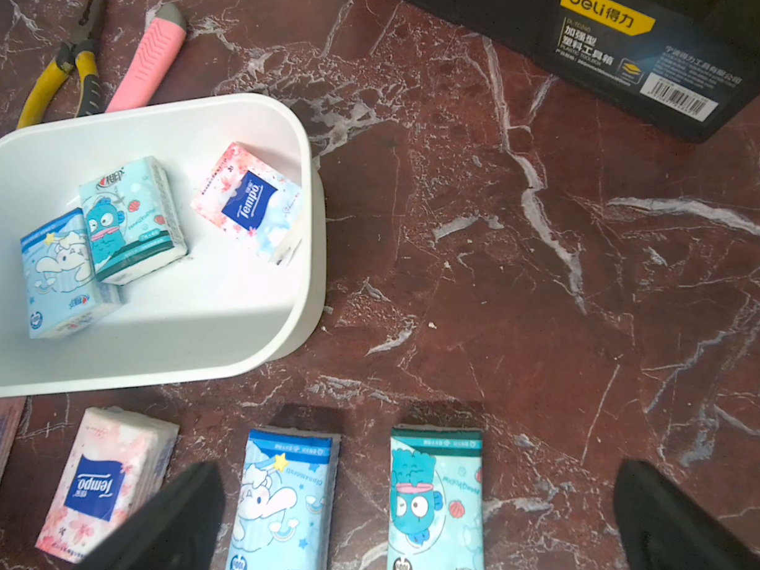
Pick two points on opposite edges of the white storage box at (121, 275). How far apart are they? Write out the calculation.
Physical size ≈ 17.3 cm
Edges: (103, 114), (134, 385)
Apparent size = √((134 - 103)² + (385 - 114)²) = 273 px
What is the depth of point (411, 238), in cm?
29.9
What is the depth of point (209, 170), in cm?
32.5
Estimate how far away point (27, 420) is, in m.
0.298
